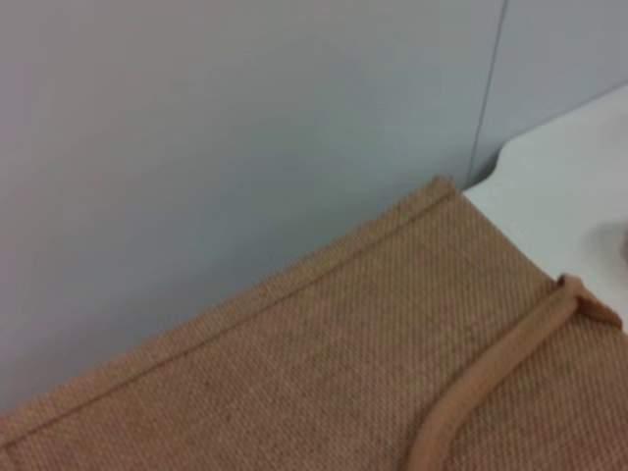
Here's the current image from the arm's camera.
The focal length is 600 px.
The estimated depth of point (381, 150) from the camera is 0.358 m.
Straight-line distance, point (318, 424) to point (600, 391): 0.125 m.
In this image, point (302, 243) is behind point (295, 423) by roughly 0.106 m.
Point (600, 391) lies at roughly 0.265 m from the camera.
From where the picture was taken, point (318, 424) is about 0.251 m away.
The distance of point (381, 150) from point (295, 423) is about 0.176 m.
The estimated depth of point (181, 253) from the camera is 0.304 m.
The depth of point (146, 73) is 0.245 m.
